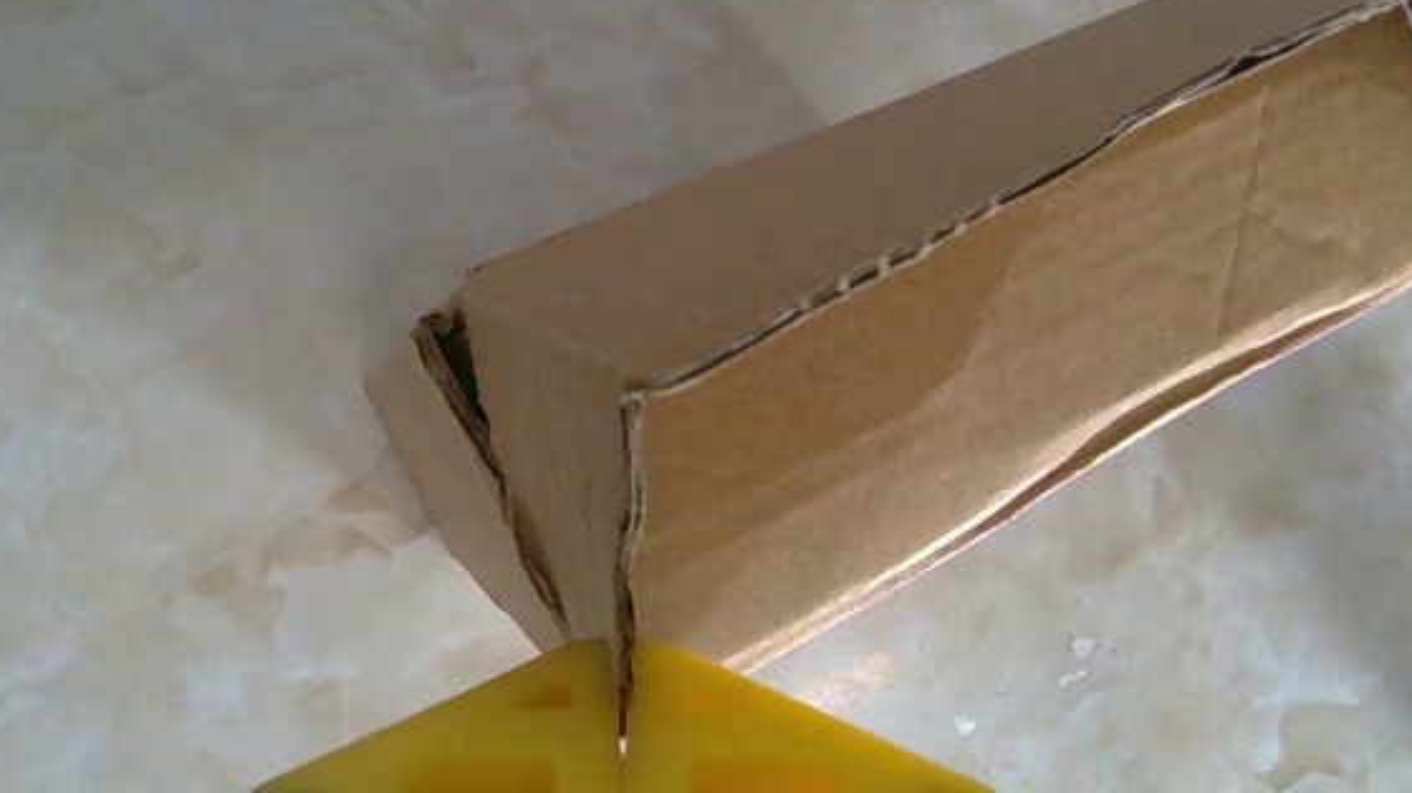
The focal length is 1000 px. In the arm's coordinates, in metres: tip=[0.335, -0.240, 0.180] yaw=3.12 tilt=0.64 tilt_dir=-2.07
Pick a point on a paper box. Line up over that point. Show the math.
Paper box: at (963, 329)
Going straight down, the gripper lands at: (409, 538)
Gap right in the picture ≈ 0.041 m
Gap up in the picture ≈ 0.037 m
Picture right, in the arm's axes = (cos(yaw), sin(yaw)) = (cos(3.12), sin(3.12)) = (-1.000, 0.022)
Picture up, in the arm's axes = (-sin(yaw), cos(yaw)) = (-0.022, -1.000)
Move = gap right × picture right + gap up × picture up = 0.041 × (-1.000, 0.022) + 0.037 × (-0.022, -1.000) = (-0.042, -0.036) m
Goal = tip + move = (0.335, -0.240) + (-0.042, -0.036) = (0.293, -0.276) m
Length of the move = √((-0.042)² + (-0.036)²) = 0.055 m
Lined up to begin with (within 0.02 m)? 0.055 ≥ 0.02, so no
